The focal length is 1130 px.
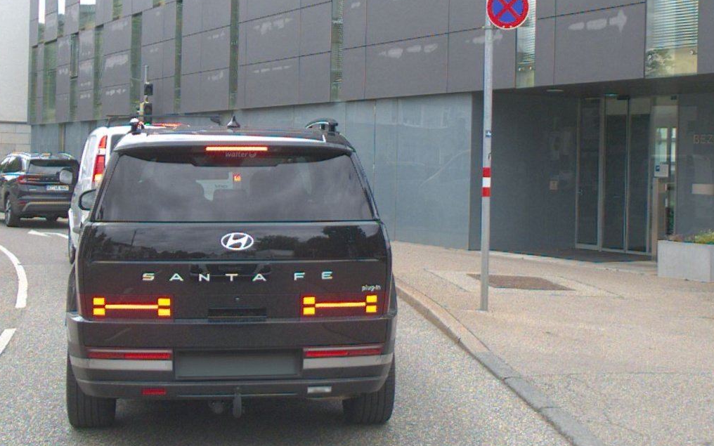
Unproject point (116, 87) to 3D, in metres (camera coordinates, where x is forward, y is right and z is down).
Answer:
(37.81, -8.13, -4.37)

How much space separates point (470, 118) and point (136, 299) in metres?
15.8

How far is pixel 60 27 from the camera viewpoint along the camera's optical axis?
145 feet

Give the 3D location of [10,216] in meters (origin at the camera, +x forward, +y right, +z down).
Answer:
(25.62, -7.95, -0.13)

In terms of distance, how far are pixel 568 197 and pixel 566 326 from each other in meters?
11.8

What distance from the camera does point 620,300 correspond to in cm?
1272

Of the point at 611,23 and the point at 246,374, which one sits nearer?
the point at 246,374

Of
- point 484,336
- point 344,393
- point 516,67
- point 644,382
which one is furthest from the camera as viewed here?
point 516,67

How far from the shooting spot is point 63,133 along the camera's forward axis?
146ft

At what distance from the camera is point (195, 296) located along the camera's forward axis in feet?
19.0

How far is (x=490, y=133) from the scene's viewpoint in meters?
21.0

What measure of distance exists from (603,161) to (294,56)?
27.6 ft

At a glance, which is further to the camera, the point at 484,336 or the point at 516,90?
the point at 516,90

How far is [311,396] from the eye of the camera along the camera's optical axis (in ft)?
18.8

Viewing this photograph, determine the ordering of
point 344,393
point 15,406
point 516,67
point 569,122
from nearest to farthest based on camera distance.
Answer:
point 344,393 < point 15,406 < point 516,67 < point 569,122

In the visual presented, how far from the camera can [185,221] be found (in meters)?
5.72

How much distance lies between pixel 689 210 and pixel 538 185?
2848 mm

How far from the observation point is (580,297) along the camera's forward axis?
12.8m

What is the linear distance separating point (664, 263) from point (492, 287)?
14.9 feet

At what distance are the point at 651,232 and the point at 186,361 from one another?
53.1 feet

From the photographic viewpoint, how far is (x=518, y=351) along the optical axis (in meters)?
9.13

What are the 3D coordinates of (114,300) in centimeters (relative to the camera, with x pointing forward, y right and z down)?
(590, -127, 39)

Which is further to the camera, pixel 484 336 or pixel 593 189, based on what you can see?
pixel 593 189
